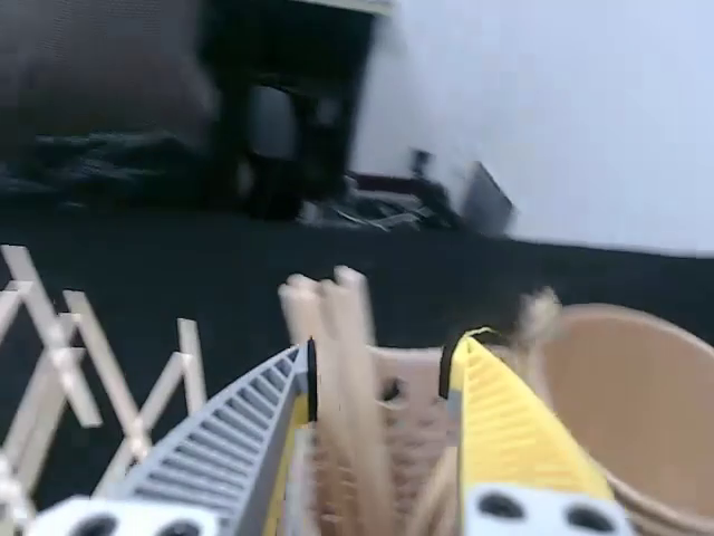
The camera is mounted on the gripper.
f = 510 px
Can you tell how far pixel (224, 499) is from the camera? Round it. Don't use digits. three inches
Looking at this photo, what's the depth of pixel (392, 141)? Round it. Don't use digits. eighty inches
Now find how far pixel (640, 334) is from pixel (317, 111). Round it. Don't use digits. seventy inches
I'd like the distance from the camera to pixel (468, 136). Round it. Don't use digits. sixty-nine inches
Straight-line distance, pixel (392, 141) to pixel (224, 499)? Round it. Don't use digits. eighty inches
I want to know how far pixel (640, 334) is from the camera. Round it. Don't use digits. seven inches
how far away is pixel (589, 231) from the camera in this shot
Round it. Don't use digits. forty-six inches
